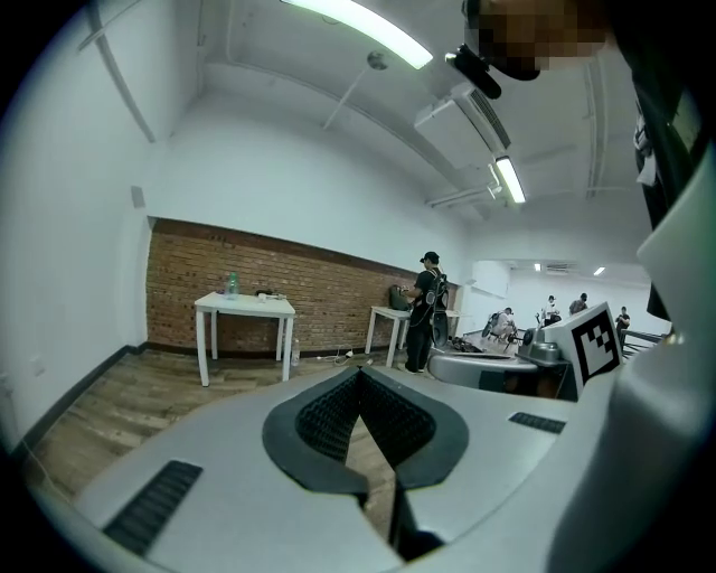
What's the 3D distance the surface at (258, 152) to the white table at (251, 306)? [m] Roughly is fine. ~1.7 m.
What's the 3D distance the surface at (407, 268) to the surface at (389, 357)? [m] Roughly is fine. ~1.5 m.
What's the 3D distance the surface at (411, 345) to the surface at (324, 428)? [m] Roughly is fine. ~2.2 m.
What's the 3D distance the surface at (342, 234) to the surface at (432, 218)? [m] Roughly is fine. ~2.0 m.
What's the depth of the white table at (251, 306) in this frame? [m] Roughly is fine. ~1.3 m.
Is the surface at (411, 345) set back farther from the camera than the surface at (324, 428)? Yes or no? Yes.
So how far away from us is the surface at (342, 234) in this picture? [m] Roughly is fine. ~2.1 m.
